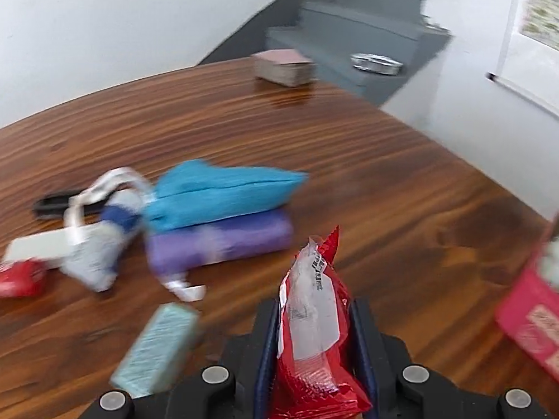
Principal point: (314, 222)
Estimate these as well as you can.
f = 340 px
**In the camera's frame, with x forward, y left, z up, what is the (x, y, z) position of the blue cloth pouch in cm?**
(24.1, 8.3, 2.1)

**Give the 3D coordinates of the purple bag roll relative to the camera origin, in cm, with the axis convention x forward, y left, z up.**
(24.1, 9.8, -2.1)

